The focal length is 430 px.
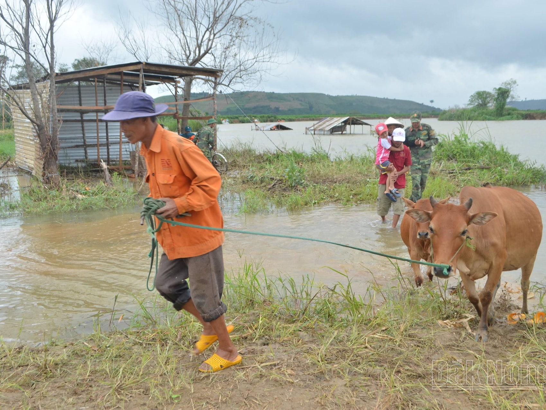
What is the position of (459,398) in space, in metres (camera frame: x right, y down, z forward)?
(1.10, 1.14, 2.53)

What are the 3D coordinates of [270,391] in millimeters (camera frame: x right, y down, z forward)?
(-13, 1158, 2647)

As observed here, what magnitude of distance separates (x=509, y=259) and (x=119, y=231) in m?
6.02

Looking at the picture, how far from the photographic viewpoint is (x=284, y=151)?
14.8 metres

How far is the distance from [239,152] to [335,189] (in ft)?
20.7

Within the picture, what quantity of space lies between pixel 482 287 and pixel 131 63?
987 centimetres

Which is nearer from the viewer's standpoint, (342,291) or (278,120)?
(342,291)

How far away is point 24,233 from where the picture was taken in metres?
7.34

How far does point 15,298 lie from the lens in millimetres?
4573

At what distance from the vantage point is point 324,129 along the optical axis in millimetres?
28265

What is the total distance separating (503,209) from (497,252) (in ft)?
1.67

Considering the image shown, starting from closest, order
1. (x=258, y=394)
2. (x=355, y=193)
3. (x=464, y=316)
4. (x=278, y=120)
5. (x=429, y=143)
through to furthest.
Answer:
(x=258, y=394) → (x=464, y=316) → (x=429, y=143) → (x=355, y=193) → (x=278, y=120)

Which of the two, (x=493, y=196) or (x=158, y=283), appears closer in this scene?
(x=158, y=283)

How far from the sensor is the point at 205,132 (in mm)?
13161

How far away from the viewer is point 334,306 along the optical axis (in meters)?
3.84

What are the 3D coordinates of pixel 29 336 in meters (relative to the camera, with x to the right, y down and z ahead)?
(-2.15, 1.16, 3.73)

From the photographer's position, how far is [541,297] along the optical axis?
3.85 meters

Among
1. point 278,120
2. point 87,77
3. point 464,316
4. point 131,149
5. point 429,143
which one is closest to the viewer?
point 464,316

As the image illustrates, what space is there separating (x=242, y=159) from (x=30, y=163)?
688 cm

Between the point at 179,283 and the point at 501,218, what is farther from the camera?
the point at 501,218

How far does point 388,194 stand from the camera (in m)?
7.22

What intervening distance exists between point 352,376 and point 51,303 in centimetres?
331

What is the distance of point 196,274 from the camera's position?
2.77 metres
